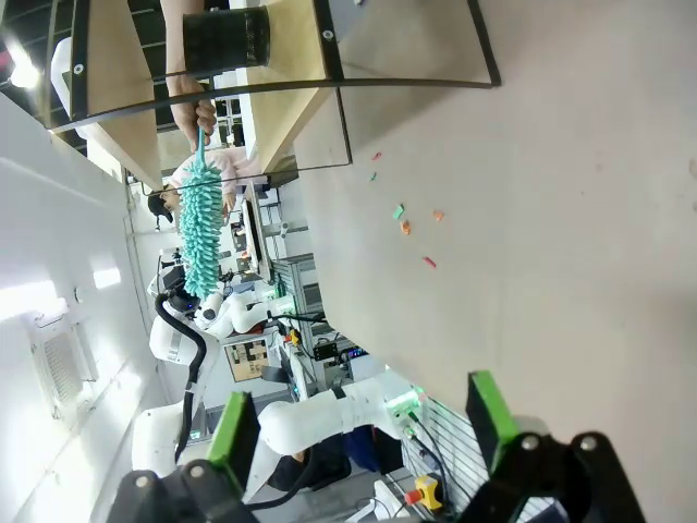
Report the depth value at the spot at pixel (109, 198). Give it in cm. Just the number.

474.9

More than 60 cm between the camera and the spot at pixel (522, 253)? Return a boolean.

False

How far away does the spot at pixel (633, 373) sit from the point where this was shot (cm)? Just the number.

23.5

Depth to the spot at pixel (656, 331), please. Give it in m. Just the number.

0.213

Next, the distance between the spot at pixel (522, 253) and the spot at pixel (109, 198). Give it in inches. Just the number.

225.3

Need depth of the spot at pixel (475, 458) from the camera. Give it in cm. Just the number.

73.9

